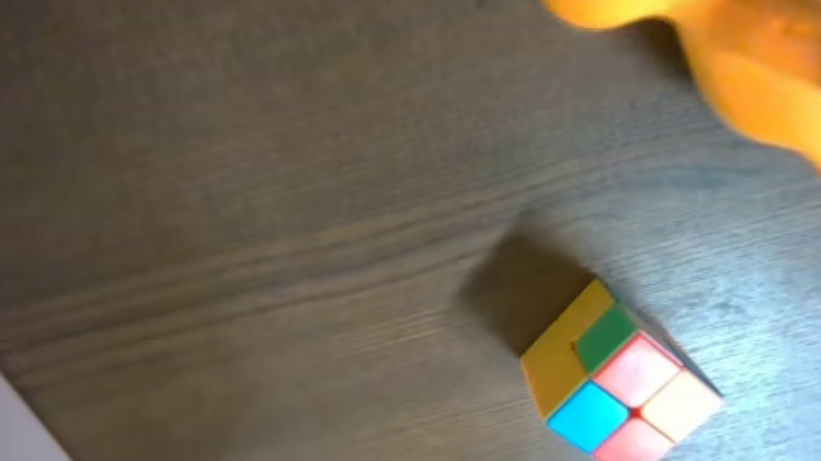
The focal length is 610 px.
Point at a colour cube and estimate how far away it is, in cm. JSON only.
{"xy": [627, 398], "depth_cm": 21.9}
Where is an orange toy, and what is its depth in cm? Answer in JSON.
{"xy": [814, 53], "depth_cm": 15.2}
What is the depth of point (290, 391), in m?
0.264
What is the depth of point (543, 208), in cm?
23.9
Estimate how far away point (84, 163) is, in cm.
21.7
